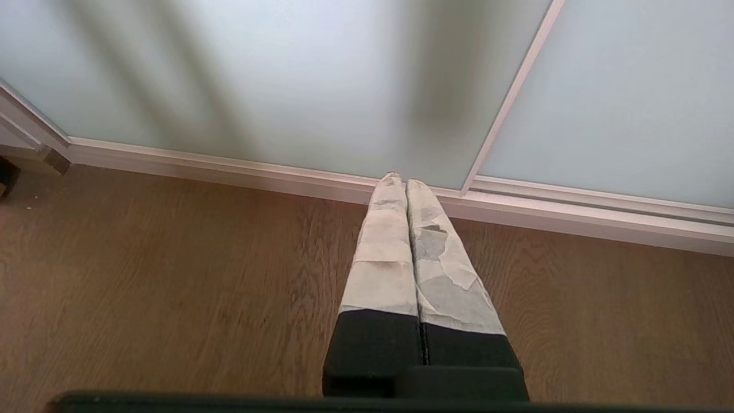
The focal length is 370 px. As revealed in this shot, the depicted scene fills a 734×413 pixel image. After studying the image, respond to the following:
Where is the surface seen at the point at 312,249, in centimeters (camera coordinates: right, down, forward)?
(-11.1, 8.2, 73.7)

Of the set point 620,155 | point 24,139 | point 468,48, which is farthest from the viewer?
point 24,139

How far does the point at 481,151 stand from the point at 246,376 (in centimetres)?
54.7

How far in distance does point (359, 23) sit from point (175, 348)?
0.613 m

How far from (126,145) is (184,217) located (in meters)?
0.188

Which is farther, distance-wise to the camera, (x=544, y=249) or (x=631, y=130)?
(x=544, y=249)

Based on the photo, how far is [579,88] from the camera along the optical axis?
0.443 metres

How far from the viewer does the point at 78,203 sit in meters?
0.766

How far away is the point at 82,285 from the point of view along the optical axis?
0.693 metres

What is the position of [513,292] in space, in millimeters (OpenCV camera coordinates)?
(281, 162, 710)

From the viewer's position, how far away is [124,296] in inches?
27.04

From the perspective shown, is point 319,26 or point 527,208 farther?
point 527,208

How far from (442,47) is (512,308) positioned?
50.2 cm

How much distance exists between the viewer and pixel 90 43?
50.0 cm

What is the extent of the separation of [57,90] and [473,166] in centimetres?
71.0

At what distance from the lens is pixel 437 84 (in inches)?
18.53

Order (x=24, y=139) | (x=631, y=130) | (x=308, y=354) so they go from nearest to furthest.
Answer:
(x=631, y=130), (x=308, y=354), (x=24, y=139)

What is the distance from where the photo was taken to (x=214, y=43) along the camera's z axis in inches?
18.41

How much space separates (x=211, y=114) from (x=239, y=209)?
0.741 ft

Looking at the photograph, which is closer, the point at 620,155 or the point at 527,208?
the point at 620,155

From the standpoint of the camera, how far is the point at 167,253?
72.4 cm

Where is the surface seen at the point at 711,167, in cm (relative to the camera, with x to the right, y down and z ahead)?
(51.8, -6.3, 54.8)

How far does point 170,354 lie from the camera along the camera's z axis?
646 millimetres
